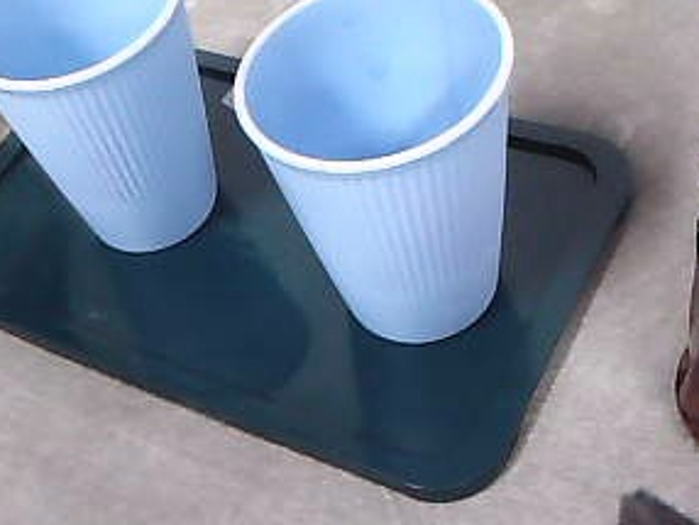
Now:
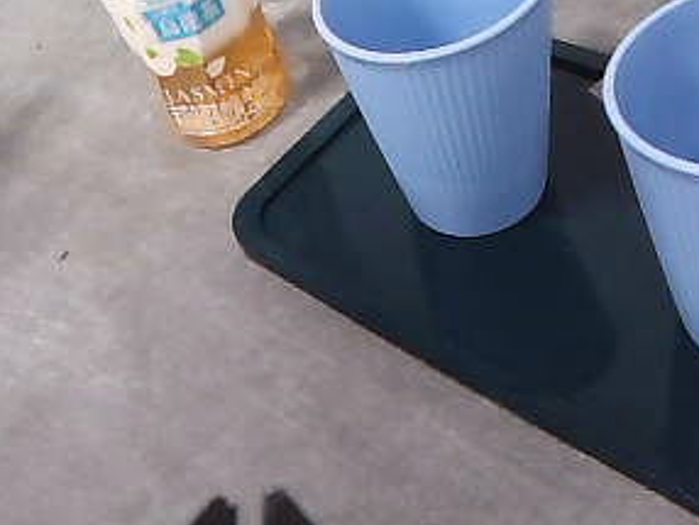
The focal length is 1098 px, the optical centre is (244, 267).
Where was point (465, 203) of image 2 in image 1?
[140, 219]
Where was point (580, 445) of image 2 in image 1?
[271, 437]
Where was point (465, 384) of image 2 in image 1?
[161, 396]
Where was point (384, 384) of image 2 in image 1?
[84, 409]
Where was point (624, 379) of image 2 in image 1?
[304, 368]
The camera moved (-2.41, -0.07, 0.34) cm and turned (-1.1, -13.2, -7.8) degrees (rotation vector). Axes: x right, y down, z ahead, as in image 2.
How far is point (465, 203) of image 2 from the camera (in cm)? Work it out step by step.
In image 1: (140, 219)
Lens distortion: small
With the camera's turn undone = (140, 219) rotated by (1.1, 13.2, 7.8) degrees = (402, 201)
Parallax in x = 402 - 465 = -63 px
Pixels from centre = 402 - 244 = 158 px
Depth = (focal length × move right - pixels from centre × move ahead) / parallax = (1098 × (-2.41) - 158 × 0.34) / (-63) = (-2646.18 - 53.72) / (-63) = -2699.9 / (-63) = 42.9 cm
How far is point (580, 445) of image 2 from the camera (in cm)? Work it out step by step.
In image 1: (271, 437)
Lens distortion: small
With the camera's turn undone = (271, 437) rotated by (1.1, 13.2, 7.8) degrees = (506, 440)
Parallax in x = 506 - 580 = -74 px
Pixels from centre = 506 - 244 = 262 px
Depth = (focal length × move right - pixels from centre × move ahead) / parallax = (1098 × (-2.41) - 262 × 0.34) / (-74) = (-2646.18 - 89.08) / (-74) = -2735.26 / (-74) = 37.0 cm
